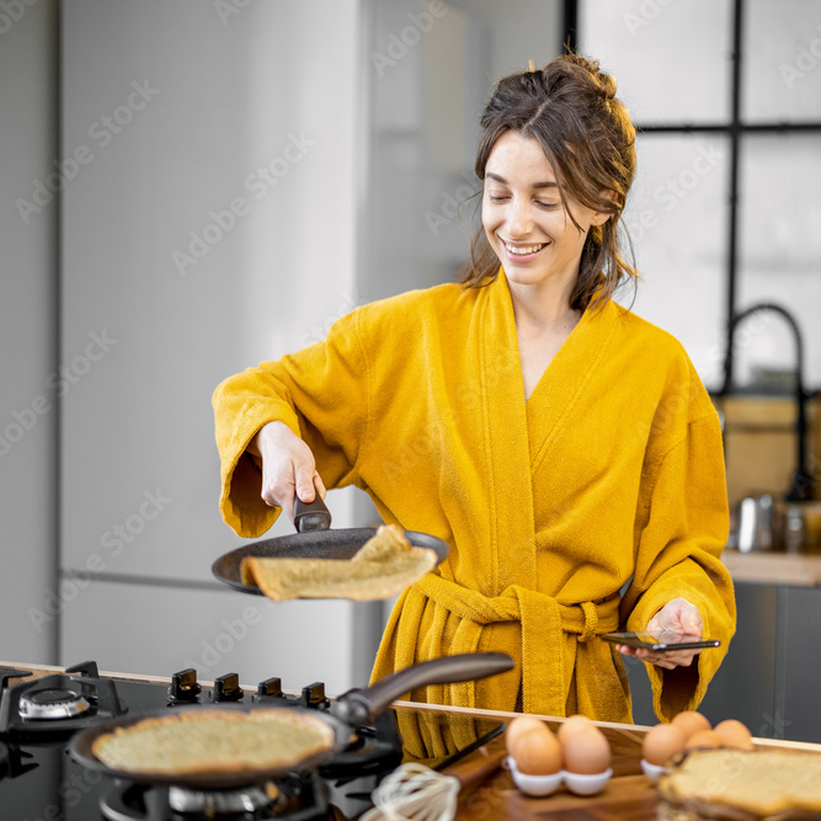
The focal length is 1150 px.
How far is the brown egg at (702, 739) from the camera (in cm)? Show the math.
Edge pixels: (685, 744), (723, 742)
Physical size ≈ 3.6 cm
Size in pixels = √((723 − 685)² + (744 − 742)²) = 38 px
Distance from the camera = focal length × physical size ÷ size in pixels = 1150 × 3.6 ÷ 38 = 108.9 cm
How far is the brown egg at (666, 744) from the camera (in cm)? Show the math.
Edge pixels: (642, 744), (684, 744)
Physical size ≈ 4.0 cm
Size in pixels = 684 − 642 = 42 px
Distance from the camera = focal length × physical size ÷ size in pixels = 1150 × 4.0 ÷ 42 = 109.5 cm
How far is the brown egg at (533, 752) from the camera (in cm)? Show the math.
Edge pixels: (510, 754), (562, 754)
Physical size ≈ 4.7 cm
Size in pixels = 562 − 510 = 52 px
Distance from the camera = focal length × physical size ÷ size in pixels = 1150 × 4.7 ÷ 52 = 103.9 cm
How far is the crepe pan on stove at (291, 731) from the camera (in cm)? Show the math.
Edge pixels: (72, 753), (509, 669)
Physical size ≈ 39.3 cm
Size in pixels = √((509 − 72)² + (753 − 669)²) = 445 px
Distance from the camera = focal length × physical size ÷ size in pixels = 1150 × 39.3 ÷ 445 = 101.6 cm
